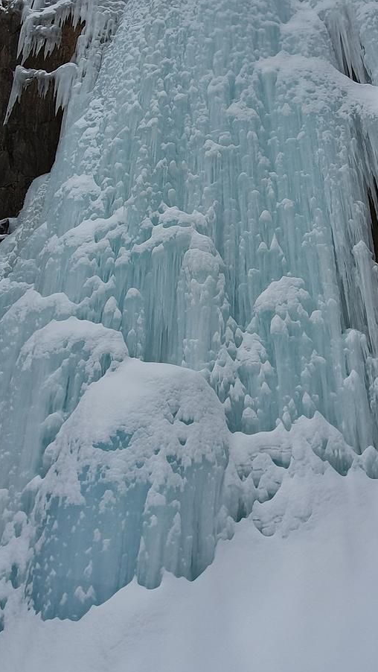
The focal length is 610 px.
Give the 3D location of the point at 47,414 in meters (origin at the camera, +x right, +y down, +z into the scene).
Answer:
(-1.13, 0.59, 5.10)

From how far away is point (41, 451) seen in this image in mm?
5012

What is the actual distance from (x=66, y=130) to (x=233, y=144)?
210 centimetres

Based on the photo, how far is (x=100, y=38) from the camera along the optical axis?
718cm

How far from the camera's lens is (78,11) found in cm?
730

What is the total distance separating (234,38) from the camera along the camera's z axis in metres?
6.24

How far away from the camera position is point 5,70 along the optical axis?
7245 millimetres

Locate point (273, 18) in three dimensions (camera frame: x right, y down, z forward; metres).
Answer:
(0.96, -3.58, 6.42)

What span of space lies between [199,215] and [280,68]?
6.51ft

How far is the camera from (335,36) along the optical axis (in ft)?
21.5

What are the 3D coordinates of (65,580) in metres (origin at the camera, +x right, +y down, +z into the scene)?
(-0.82, 1.58, 4.46)

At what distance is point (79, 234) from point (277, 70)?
2712 mm

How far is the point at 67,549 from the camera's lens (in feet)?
14.8

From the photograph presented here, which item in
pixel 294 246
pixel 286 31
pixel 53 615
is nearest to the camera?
pixel 53 615

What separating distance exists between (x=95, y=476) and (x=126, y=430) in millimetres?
364

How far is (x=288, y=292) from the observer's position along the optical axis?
17.0 feet

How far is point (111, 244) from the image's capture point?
558 centimetres

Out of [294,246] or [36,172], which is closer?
[294,246]

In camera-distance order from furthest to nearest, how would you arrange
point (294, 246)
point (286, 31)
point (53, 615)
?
1. point (286, 31)
2. point (294, 246)
3. point (53, 615)

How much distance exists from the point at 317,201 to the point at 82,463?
9.85 feet

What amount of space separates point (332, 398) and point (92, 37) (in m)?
5.30

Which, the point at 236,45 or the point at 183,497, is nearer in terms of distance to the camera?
the point at 183,497

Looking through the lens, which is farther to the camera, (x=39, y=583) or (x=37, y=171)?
(x=37, y=171)
